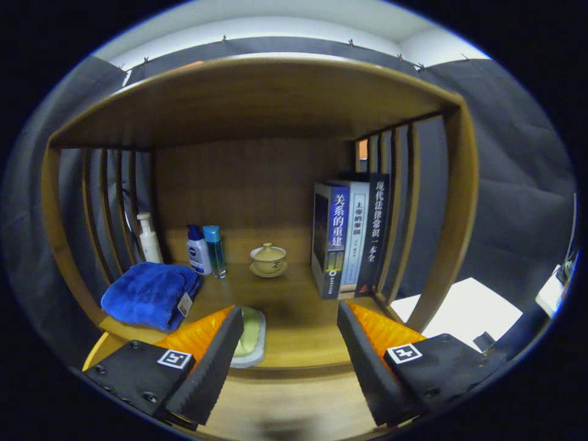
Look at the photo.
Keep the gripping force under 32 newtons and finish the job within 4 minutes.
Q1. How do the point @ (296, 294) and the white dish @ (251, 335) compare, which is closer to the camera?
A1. The white dish.

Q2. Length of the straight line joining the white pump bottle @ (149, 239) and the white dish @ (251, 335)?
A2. 14 inches.

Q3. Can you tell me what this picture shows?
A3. A two-fingered gripper faces a wooden shelf holding books, bottles, a lidded cup and a blue towel.

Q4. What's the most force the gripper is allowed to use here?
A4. Under 32 newtons

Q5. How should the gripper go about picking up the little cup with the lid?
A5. Grip it gently and keep it upright so the loose lid doesn't slide off.

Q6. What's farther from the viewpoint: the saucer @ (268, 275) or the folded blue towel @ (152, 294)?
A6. The saucer.

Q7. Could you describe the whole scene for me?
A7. A wooden shelf unit with slatted sides stands in front of dark cloth, seen through a fisheye lens. Inside are a folded blue cloth, some bottles, a lidded cup and a row of upright books. Two black gripper fingers with orange parts reach in from the bottom, near a pale shallow container.

